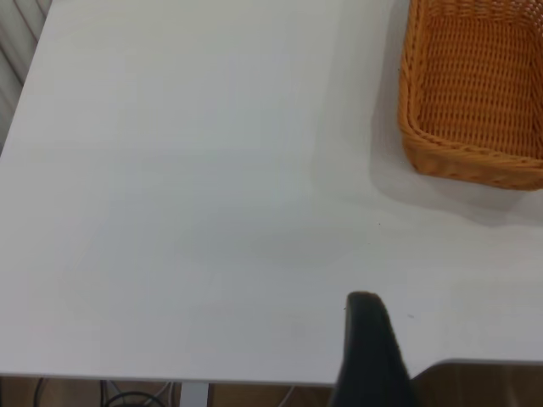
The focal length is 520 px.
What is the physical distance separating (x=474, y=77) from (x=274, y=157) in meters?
0.247

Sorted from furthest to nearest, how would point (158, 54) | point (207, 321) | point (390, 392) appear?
1. point (158, 54)
2. point (207, 321)
3. point (390, 392)

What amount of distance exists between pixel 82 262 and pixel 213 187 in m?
0.145

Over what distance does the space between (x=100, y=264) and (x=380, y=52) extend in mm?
398

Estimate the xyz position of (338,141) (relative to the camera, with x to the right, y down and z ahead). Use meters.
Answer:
(0.066, -0.075, 0.567)

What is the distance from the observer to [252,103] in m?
0.586

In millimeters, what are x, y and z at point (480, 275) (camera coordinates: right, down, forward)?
(194, 63, 500)

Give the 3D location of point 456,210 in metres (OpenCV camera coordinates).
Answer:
(0.182, 0.001, 0.532)

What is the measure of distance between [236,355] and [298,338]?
57 millimetres

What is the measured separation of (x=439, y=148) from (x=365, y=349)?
376 millimetres

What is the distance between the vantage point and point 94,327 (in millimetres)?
470

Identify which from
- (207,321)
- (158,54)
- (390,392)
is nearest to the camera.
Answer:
(390,392)

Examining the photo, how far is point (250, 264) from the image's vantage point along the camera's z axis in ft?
1.641

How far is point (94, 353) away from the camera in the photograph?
0.460 meters

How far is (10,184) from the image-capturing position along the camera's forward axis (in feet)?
1.749

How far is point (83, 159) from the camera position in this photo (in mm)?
548

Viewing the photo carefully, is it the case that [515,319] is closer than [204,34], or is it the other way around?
[515,319]

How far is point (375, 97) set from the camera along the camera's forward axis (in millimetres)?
594

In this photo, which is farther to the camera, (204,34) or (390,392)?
(204,34)

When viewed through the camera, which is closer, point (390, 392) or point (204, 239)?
point (390, 392)

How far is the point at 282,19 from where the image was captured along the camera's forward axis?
64.5 cm

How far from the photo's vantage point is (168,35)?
0.629 metres

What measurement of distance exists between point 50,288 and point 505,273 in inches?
16.86
